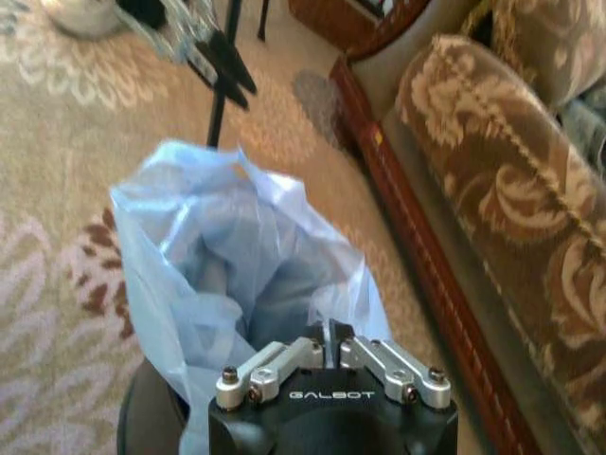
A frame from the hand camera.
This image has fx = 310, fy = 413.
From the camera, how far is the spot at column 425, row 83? About 75.7 cm.
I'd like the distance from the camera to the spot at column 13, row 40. About 60.6 cm.
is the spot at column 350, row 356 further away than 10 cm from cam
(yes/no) Yes.
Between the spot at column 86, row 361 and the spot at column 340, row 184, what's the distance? About 75.5 cm.
